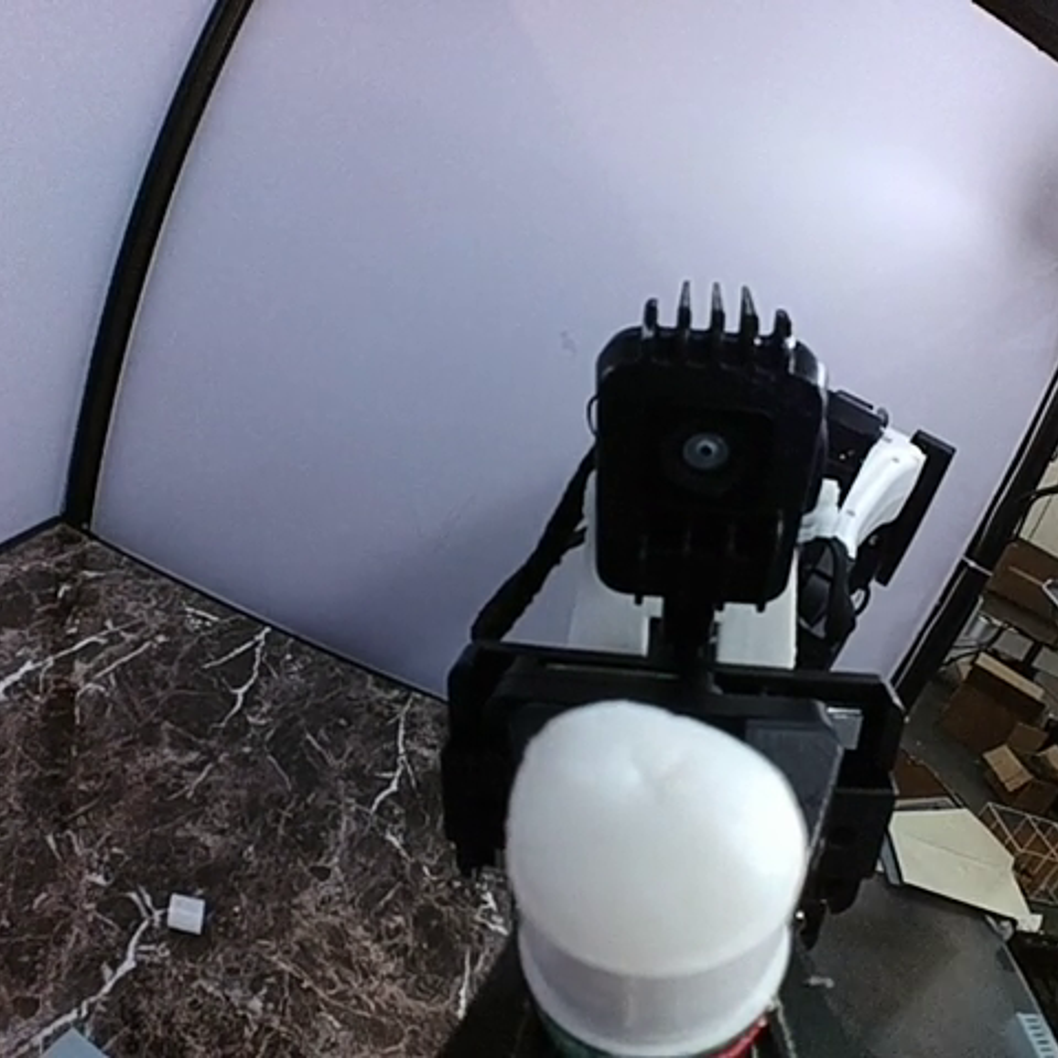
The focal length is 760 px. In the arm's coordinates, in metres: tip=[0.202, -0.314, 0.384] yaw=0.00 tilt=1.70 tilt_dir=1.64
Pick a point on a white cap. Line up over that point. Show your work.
White cap: at (655, 843)
Spot straight below the gripper: below the picture
Offset right in the picture ≈ -0.015 m
Offset up in the picture ≈ -0.023 m, after correcting for the viewing angle (in raw pixels, the point is above the landing spot)
Picture right, in the arm's axes = (cos(yaw), sin(yaw)) = (cos(0.00), sin(0.00)) = (1.000, 0.000)
Picture up, in the arm's axes = (-sin(yaw), cos(yaw)) = (0.000, 1.000)
Move = offset right × picture right + offset up × picture up = -0.015 × (1.000, 0.000) + (-0.023) × (0.000, 1.000) = (-0.015, -0.023) m
Goal = tip + move = (0.202, -0.314) + (-0.015, -0.023) = (0.187, -0.337) m
Distance to move = √((-0.015)² + (-0.023)²) = 0.027 m
Lined up already (within 0.02 m)? 0.027 ≥ 0.02, so no
